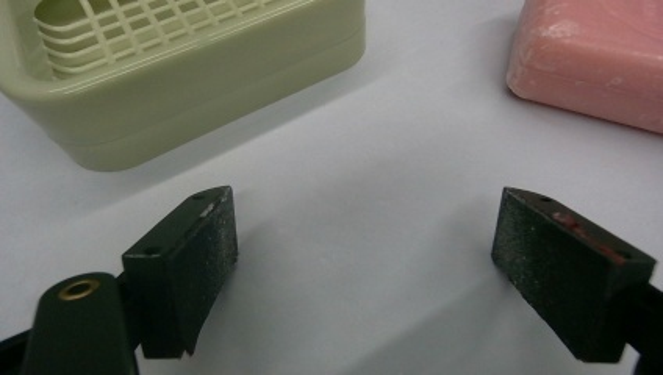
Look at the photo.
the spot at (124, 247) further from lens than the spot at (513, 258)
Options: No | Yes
Yes
